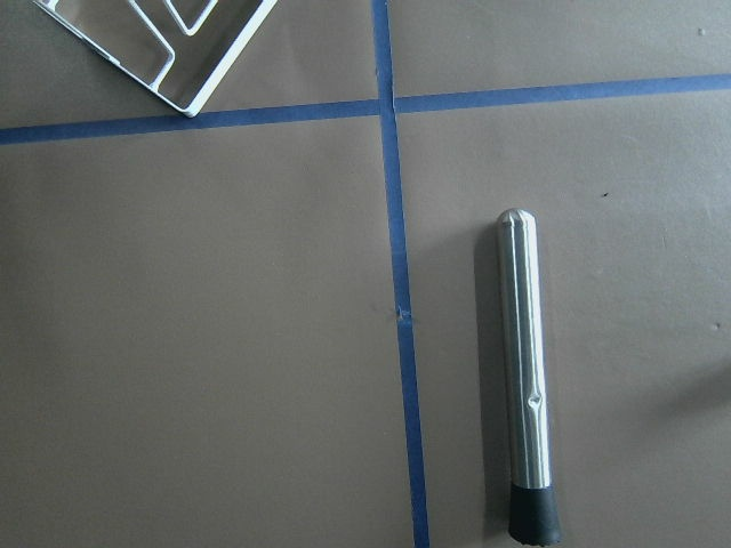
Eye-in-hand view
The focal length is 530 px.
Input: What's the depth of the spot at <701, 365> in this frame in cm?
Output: 35.2 cm
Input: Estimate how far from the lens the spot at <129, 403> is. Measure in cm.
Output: 34.1 cm
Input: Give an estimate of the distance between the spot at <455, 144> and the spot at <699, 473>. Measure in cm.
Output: 27.4 cm
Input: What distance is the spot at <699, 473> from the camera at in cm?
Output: 35.5 cm
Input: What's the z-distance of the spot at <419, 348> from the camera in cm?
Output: 34.5 cm
